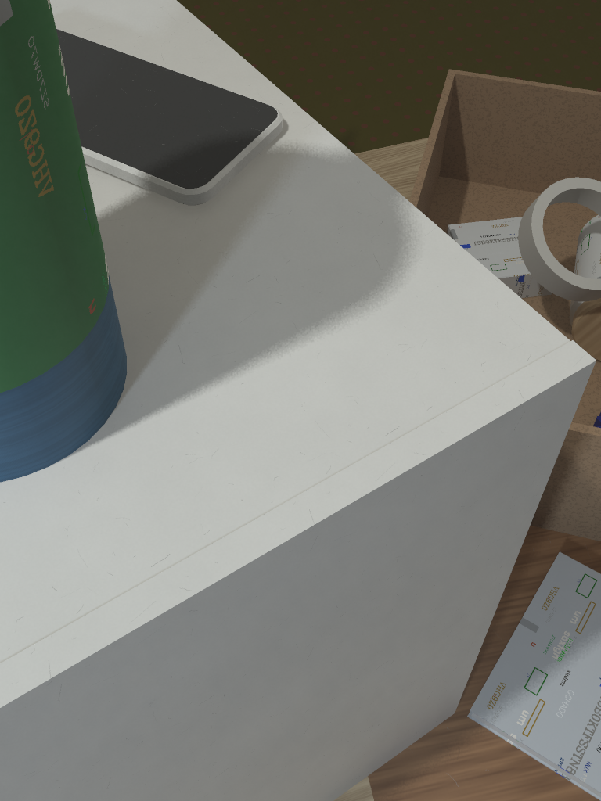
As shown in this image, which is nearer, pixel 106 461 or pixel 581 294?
pixel 106 461

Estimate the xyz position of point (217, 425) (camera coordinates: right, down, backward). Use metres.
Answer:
(-0.027, 0.008, -0.295)

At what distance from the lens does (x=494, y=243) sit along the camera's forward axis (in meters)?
0.821

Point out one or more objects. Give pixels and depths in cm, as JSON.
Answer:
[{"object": "phone", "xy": [161, 123], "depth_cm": 38.6}]

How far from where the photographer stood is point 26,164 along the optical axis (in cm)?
21.2

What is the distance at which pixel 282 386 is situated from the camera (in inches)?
12.02

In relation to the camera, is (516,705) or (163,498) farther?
(516,705)

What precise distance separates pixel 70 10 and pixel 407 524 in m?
0.323

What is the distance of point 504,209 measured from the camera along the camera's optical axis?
0.899 metres

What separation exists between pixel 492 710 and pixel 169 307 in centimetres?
38.0

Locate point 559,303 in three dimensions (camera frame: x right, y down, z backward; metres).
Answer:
(0.235, -0.088, -0.816)

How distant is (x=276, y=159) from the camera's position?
38.4 cm

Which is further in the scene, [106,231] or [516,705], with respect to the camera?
[516,705]

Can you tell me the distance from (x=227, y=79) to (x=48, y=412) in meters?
0.222

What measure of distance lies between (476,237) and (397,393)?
0.558 m

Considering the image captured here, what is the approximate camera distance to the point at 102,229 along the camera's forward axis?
35.5 cm

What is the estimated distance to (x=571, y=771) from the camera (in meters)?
0.552

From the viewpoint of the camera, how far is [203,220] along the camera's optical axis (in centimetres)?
35.8
